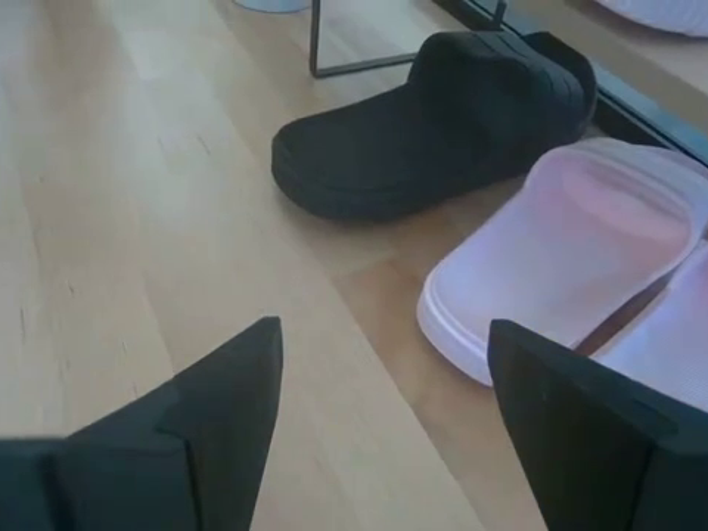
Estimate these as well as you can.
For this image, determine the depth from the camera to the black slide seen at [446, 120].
34.4 cm.
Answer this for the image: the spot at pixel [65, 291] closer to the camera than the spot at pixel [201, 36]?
Yes.
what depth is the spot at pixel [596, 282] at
27.1 cm.
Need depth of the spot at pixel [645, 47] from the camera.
16.0 cm.
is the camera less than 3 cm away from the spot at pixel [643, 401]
No.
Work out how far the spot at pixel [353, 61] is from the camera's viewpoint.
44.0 cm.
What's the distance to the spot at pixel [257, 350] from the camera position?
8.3 cm.
